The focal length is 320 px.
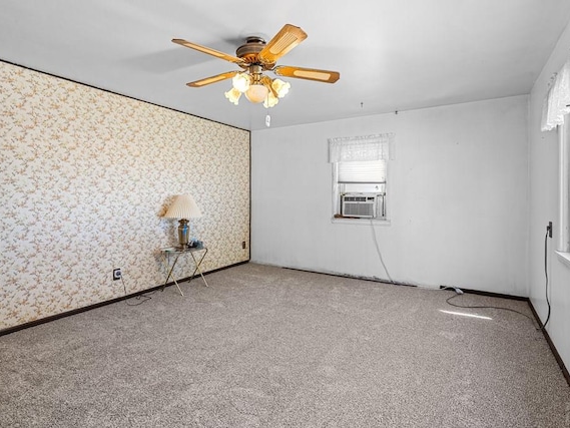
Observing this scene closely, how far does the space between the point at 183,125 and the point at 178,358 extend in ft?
9.87

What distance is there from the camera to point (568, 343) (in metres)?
2.00

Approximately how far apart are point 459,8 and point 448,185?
2410mm

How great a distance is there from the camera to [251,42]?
222cm

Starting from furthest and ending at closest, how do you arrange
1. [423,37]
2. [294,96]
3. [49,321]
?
[294,96]
[49,321]
[423,37]

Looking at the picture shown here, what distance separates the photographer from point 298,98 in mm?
3668

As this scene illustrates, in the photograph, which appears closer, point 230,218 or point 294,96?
point 294,96

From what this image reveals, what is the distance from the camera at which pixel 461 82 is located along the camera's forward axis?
315cm

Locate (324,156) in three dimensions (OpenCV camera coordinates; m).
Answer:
(0.59, -0.86, 4.81)

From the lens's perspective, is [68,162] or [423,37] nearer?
[423,37]

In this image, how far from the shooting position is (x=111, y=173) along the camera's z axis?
3446mm

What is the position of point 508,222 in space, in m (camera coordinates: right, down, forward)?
(2.53, 0.09, 3.63)

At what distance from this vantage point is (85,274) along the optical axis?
10.6ft

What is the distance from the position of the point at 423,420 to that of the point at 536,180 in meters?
2.63

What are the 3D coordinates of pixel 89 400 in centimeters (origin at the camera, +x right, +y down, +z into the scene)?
(-110, 105, 181)

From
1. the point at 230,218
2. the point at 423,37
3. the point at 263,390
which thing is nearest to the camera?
the point at 263,390

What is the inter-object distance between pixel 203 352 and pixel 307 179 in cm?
317

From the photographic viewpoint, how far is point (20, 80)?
2.72 meters

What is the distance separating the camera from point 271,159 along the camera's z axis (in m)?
5.29

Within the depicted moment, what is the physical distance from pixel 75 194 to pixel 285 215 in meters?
2.92

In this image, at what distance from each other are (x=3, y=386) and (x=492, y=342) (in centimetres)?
337

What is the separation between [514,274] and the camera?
3.62 meters

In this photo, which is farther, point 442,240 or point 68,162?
point 442,240
